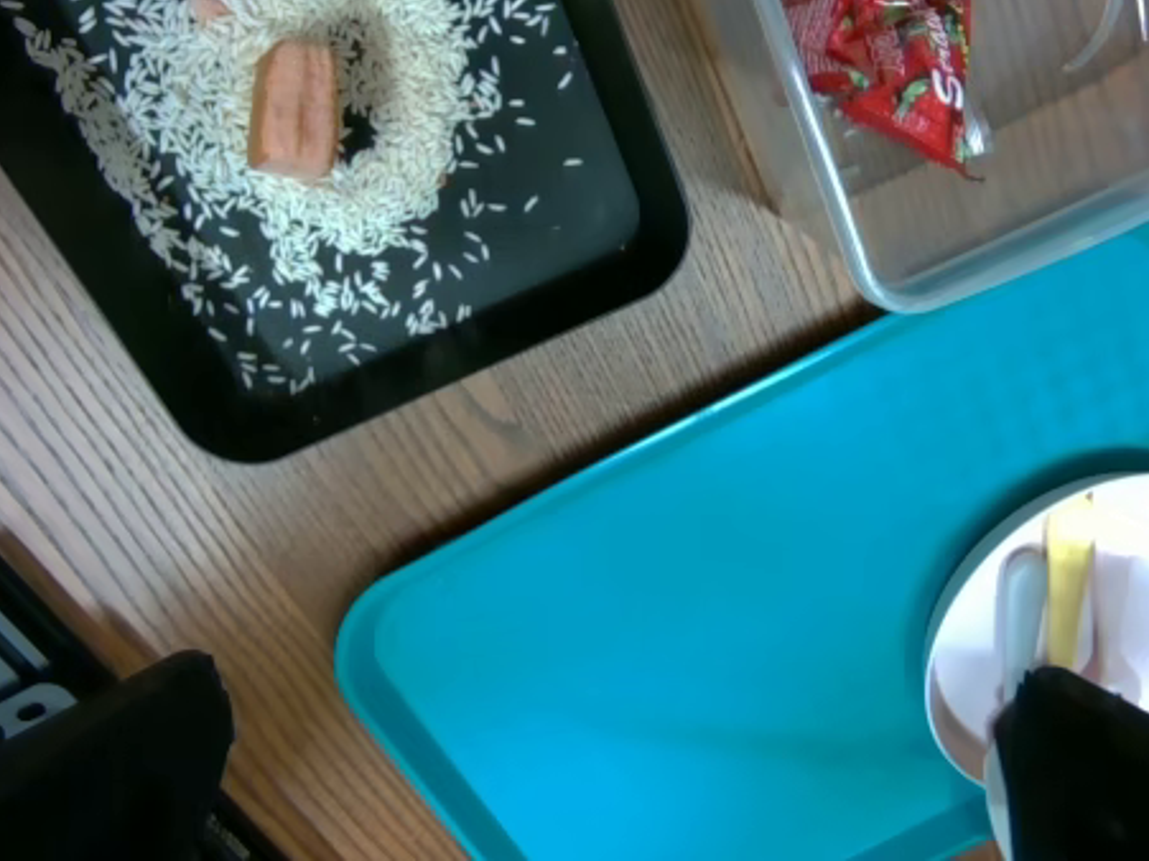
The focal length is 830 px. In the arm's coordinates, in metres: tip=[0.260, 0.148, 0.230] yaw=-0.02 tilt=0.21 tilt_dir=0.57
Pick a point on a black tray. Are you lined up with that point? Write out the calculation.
Black tray: at (549, 286)
Going straight down, the gripper lands at: (514, 287)
Offset right in the image ≈ 0.013 m
Offset up in the image ≈ 0.000 m
Image right, in the arm's axes = (cos(yaw), sin(yaw)) = (cos(-0.02), sin(-0.02)) = (1.000, -0.020)
Image up, in the arm's axes = (-sin(yaw), cos(yaw)) = (0.020, 1.000)
Move = offset right * image right + offset up * image up = 0.013 * (1.000, -0.020) + 0.000 * (0.020, 1.000) = (0.013, 0.000) m
Target = tip + move = (0.260, 0.148) + (0.013, 0.000) = (0.273, 0.148) m
Distance to move = sqrt(0.013^2 + 0.000^2) = 0.013 m
Lined up (within 0.02 m)? 0.013 < 0.02, so yes
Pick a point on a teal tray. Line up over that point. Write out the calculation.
Teal tray: at (628, 673)
Going straight down, the gripper lands at: (514, 287)
Offset right in the image ≈ 0.047 m
Offset up in the image ≈ -0.182 m
Image right, in the arm's axes = (cos(yaw), sin(yaw)) = (cos(-0.02), sin(-0.02)) = (1.000, -0.020)
Image up, in the arm's axes = (-sin(yaw), cos(yaw)) = (0.020, 1.000)
Move = offset right * image right + offset up * image up = 0.047 * (1.000, -0.020) + (-0.182) * (0.020, 1.000) = (0.043, -0.183) m
Target = tip + move = (0.260, 0.148) + (0.043, -0.183) = (0.303, -0.035) m
Distance to move = sqrt(0.043^2 + (-0.183)^2) = 0.188 m
Already lined up (within 0.02 m)? 0.188 >= 0.02, so no
